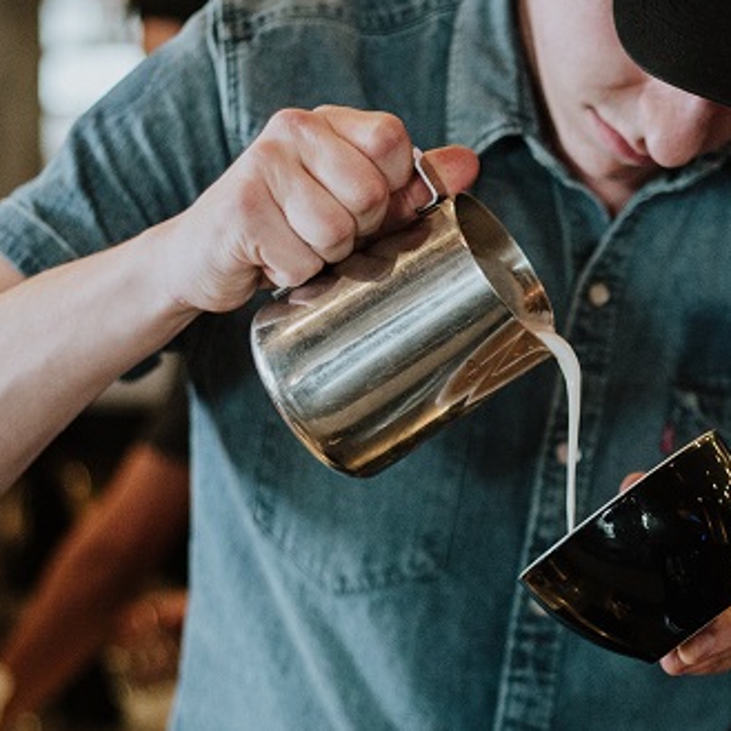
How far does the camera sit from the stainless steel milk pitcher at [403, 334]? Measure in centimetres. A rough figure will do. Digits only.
121

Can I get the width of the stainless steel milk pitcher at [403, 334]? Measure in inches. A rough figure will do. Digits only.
3

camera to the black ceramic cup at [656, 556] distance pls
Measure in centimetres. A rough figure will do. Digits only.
115

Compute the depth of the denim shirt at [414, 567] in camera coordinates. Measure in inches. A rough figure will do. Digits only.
54

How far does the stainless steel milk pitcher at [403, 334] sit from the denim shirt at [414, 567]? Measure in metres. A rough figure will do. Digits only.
0.20

